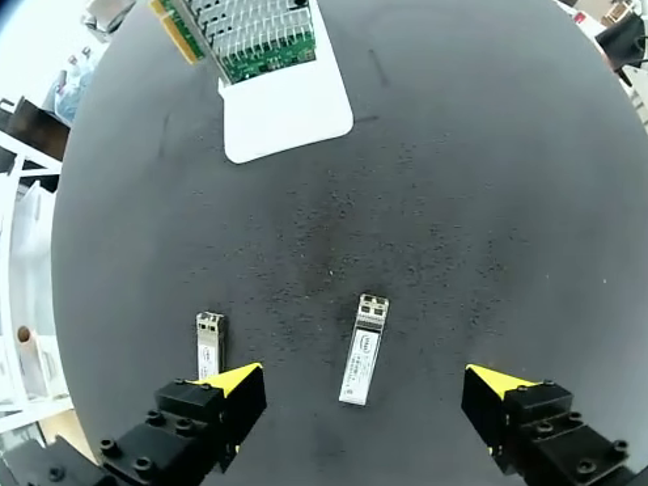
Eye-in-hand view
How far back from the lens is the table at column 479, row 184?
Relative to the camera, the table at column 479, row 184 sits at a depth of 14.1 cm.
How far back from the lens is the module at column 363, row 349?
Relative to the camera, the module at column 363, row 349 sits at a depth of 12.7 cm.
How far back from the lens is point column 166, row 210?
Relative to the camera, point column 166, row 210 sits at a depth of 16.5 cm.
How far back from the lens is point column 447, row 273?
Relative to the camera, point column 447, row 273 sits at a depth of 13.5 cm.
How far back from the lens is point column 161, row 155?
Relative to the camera, point column 161, row 155 sits at a depth of 17.4 cm.
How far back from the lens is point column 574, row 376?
Relative to the camera, point column 574, row 376 sits at a depth of 10.8 cm.
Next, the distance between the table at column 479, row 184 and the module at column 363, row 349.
The direct distance between the table at column 479, row 184 and the module at column 363, row 349 works out to 11.5 cm.
